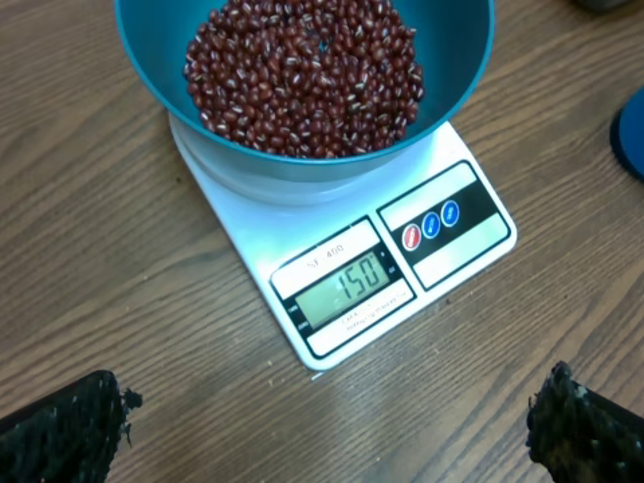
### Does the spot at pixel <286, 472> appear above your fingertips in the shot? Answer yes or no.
no

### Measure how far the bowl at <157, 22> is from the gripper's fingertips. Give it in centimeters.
20.0 cm

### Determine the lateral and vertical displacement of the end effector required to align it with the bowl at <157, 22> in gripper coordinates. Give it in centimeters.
left by 8.6 cm, up by 7.6 cm

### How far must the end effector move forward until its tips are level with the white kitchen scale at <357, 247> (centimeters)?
15.2 cm

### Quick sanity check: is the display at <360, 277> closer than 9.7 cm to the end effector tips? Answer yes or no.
no

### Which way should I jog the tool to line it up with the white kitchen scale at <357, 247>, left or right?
right

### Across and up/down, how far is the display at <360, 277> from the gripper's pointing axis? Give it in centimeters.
right by 1.3 cm, down by 5.4 cm

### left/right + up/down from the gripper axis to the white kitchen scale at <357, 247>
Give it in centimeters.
right by 1.2 cm, down by 4.0 cm

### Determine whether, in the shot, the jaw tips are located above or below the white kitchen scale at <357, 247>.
below

